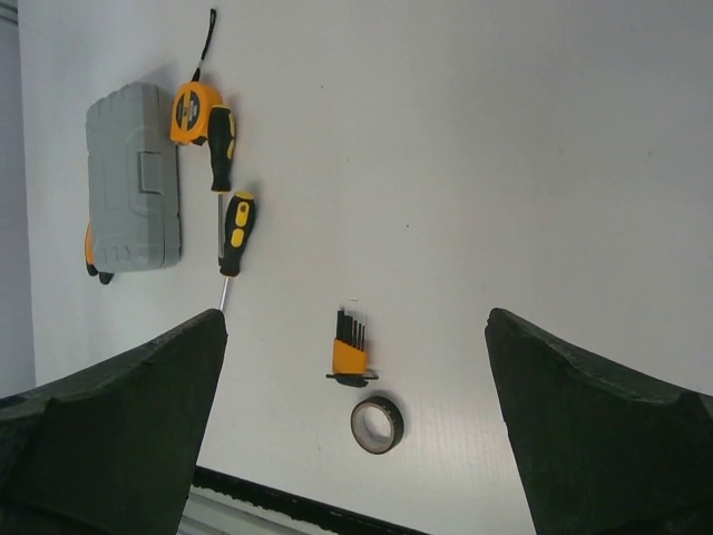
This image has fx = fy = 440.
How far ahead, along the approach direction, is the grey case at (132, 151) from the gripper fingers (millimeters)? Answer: 296 mm
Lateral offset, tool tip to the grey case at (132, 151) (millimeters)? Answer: 233 mm to the left
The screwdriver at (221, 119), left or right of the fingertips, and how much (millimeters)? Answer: 128 mm to the left
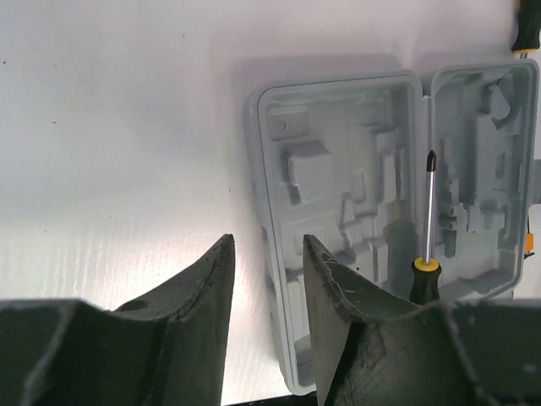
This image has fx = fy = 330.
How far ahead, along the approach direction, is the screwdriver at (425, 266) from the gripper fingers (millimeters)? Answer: 25 mm
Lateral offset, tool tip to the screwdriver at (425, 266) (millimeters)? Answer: 104 mm to the right
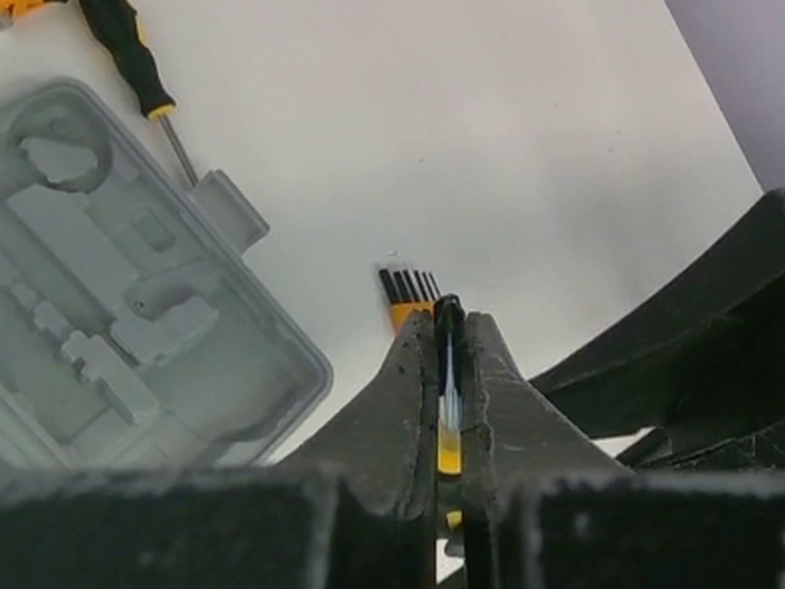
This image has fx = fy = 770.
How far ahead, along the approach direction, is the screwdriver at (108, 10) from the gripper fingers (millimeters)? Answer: 260 mm
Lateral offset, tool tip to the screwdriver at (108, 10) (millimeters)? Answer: 178 mm to the left
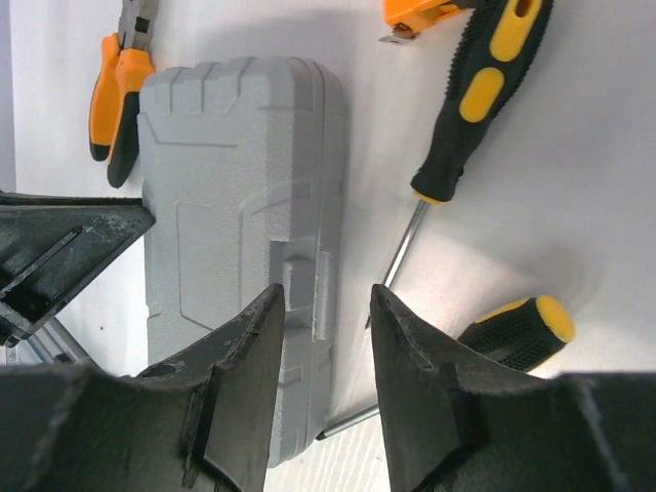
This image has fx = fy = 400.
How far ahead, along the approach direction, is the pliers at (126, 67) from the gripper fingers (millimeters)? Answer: 186 mm
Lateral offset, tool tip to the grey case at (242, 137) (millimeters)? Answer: 36 mm to the left
